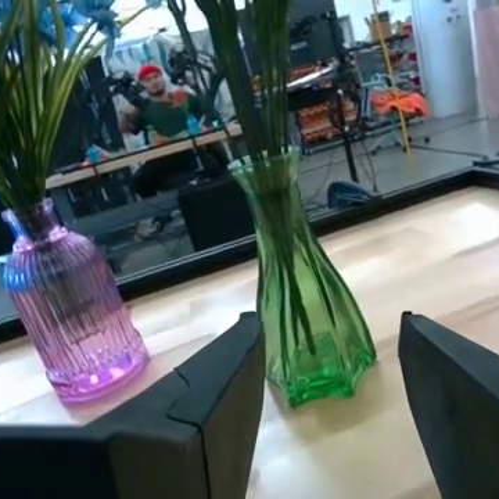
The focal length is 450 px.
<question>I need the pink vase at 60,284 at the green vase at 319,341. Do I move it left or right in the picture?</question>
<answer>Right.</answer>
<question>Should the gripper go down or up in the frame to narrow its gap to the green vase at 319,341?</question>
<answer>Down.</answer>
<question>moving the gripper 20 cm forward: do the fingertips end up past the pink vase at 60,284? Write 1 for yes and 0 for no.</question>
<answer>1</answer>
